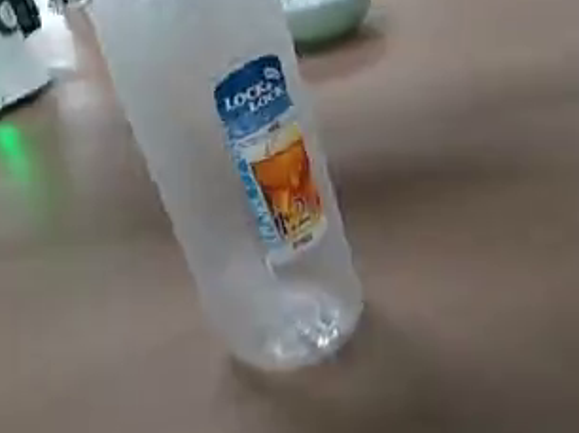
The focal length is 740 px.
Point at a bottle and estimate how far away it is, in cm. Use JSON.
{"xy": [186, 8], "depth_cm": 31.7}
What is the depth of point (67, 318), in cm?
52.9
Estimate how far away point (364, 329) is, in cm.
42.5
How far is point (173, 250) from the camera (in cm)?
56.7
